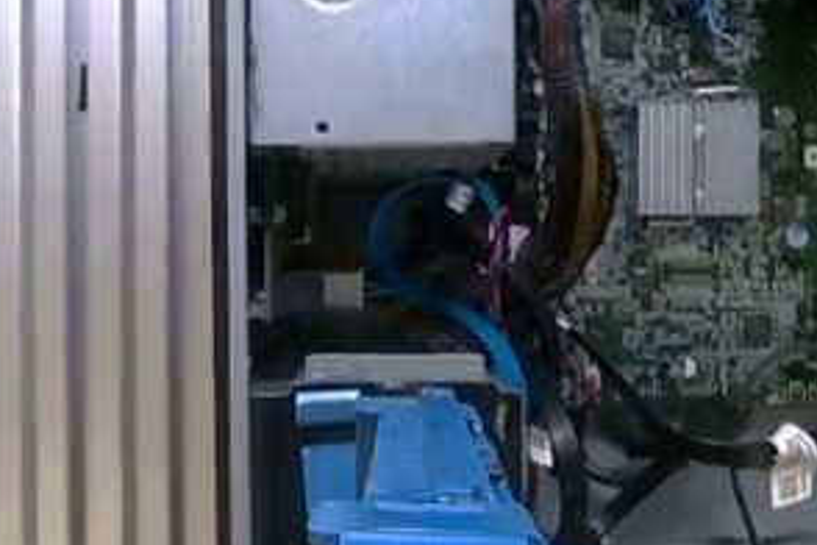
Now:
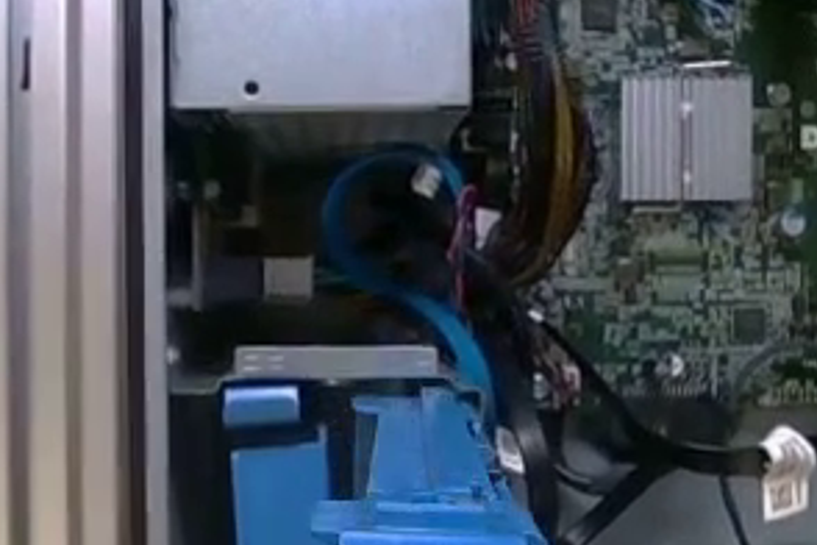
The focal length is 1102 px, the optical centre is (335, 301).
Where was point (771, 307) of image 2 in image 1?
[776, 313]
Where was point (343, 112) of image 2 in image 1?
[402, 148]
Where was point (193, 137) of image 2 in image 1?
[261, 165]
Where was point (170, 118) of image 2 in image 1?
[250, 153]
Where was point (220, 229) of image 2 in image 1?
[285, 247]
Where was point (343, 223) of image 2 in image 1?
[386, 239]
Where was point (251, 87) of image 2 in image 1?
[322, 127]
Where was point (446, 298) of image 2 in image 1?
[483, 308]
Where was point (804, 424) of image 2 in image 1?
[807, 421]
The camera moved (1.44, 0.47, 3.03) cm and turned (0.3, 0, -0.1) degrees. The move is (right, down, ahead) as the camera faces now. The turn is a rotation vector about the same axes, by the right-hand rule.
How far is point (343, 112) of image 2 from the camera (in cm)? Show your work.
Same point in image 1: (402, 148)
Lens distortion: small
With the camera's turn undone = (402, 148) rotated by (-0.3, 0, 0.1) degrees = (402, 154)
Disparity in x = 402 − 343 = 59 px
Pixels from centre = 402 − 335 = 67 px
Depth = (focal length × move right − pixels from centre × move ahead) ÷ disparity = (1102 × 1.44 − 67 × 3.03) ÷ 59 = (1586.88 − 203.01) ÷ 59 = 1383.87 ÷ 59 = 23.5 cm
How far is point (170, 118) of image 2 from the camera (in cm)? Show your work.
Same point in image 1: (250, 153)
Lens distortion: small
With the camera's turn undone = (250, 153) rotated by (-0.3, 0, 0.1) degrees = (250, 159)
Disparity in x = 250 − 170 = 80 px
Pixels from centre = 250 − 335 = -85 px
Depth = (focal length × move right − pixels from centre × move ahead) ÷ disparity = (1102 × 1.44 − (-85) × 3.03) ÷ 80 = (1586.88 − (-257.55)) ÷ 80 = 1844.43 ÷ 80 = 23.1 cm
